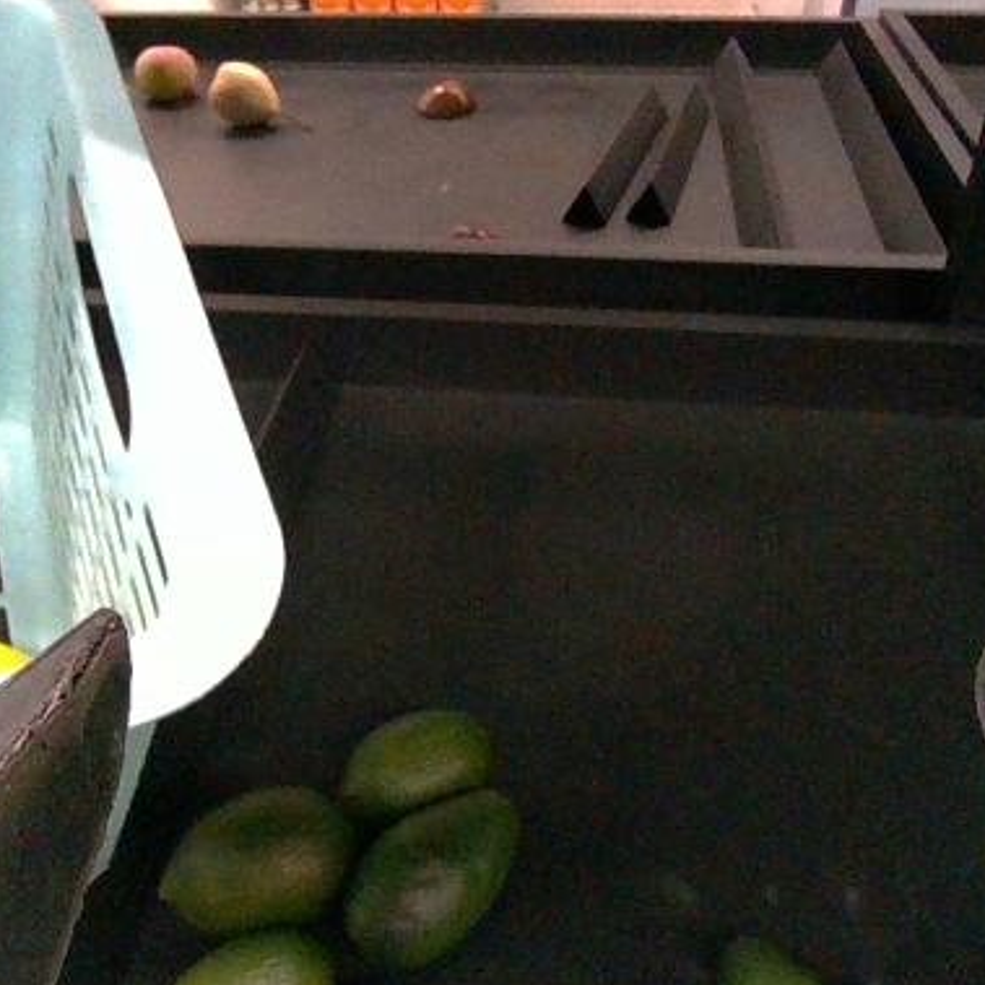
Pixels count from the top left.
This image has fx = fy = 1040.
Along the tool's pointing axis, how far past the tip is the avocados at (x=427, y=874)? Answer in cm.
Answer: about 22.0 cm
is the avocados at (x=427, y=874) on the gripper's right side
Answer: no
